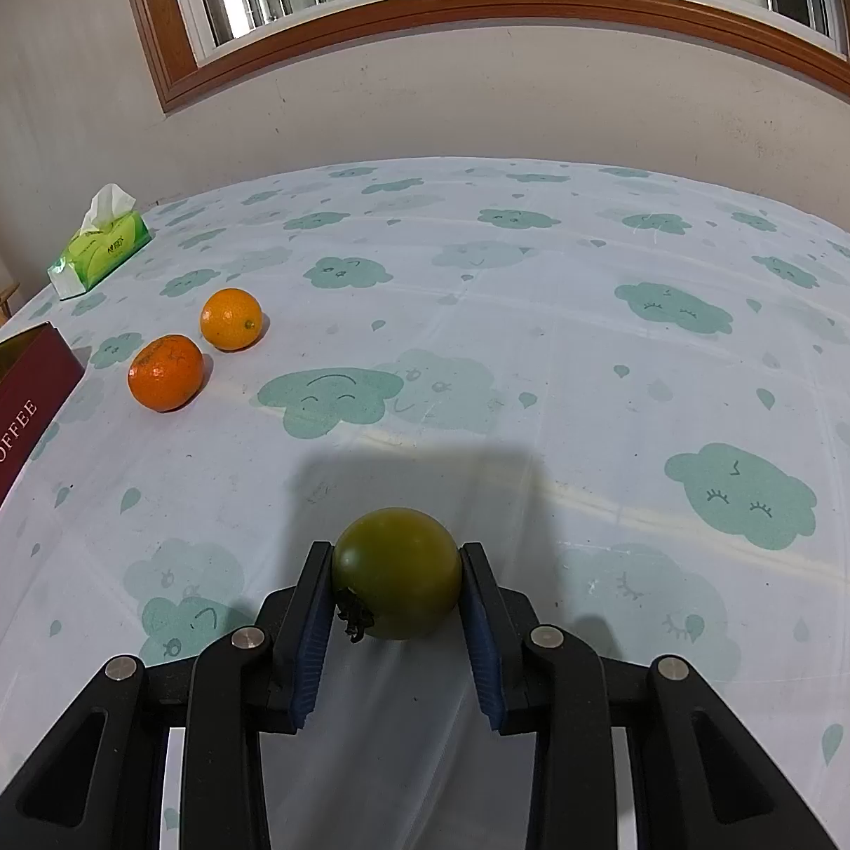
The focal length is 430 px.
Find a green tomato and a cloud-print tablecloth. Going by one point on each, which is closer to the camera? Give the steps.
Green tomato: at (396, 572), depth ≈ 9.9 cm
Cloud-print tablecloth: at (610, 362), depth ≈ 17.4 cm
Comparison: 9.9 < 17.4
Closer: green tomato
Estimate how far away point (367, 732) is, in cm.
9.9
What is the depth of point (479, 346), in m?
0.195
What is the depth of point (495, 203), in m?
0.320
